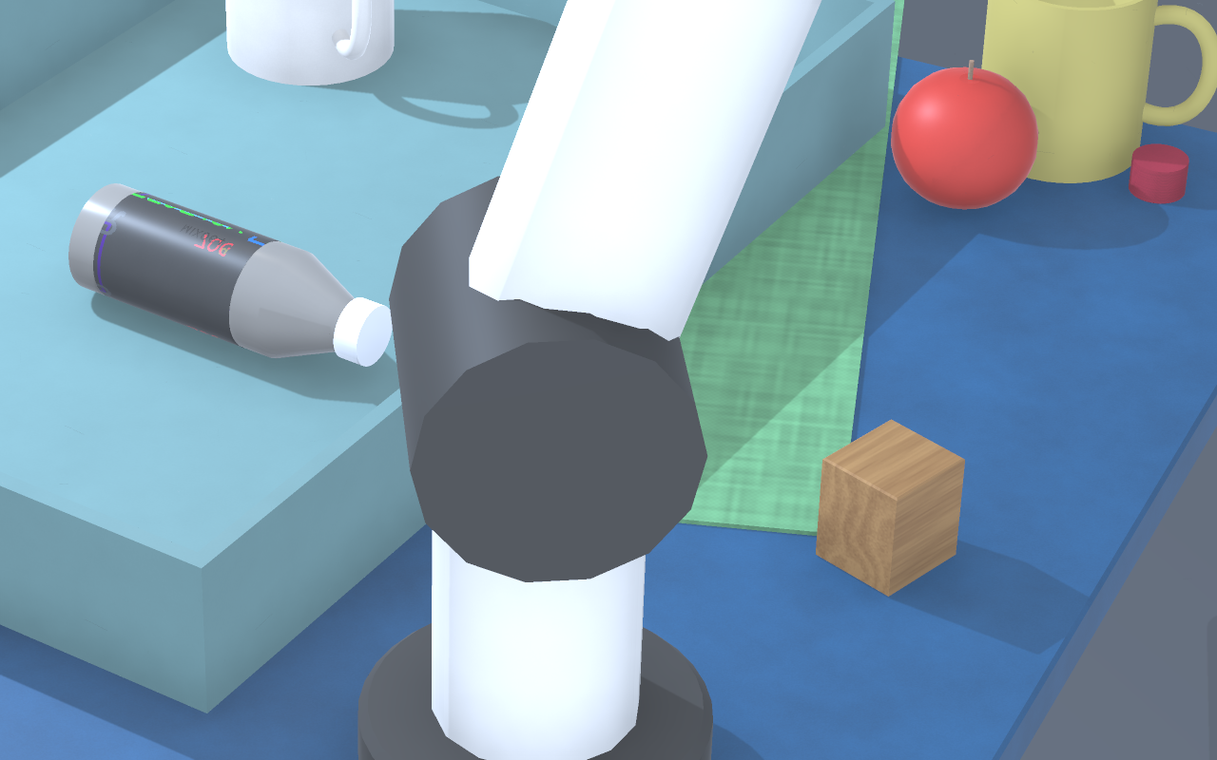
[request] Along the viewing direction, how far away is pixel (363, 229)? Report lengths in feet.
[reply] 6.2 ft.
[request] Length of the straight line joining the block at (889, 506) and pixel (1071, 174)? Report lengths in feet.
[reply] 1.3 ft.
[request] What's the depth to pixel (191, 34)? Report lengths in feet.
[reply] 6.7 ft.
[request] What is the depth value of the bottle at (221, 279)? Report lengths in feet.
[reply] 5.7 ft.
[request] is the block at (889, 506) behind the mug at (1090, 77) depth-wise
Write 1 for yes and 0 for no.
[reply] 0
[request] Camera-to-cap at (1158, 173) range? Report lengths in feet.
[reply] 6.3 ft.
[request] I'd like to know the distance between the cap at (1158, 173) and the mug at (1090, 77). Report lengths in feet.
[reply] 0.2 ft.
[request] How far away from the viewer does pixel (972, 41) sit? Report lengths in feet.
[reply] 11.8 ft.
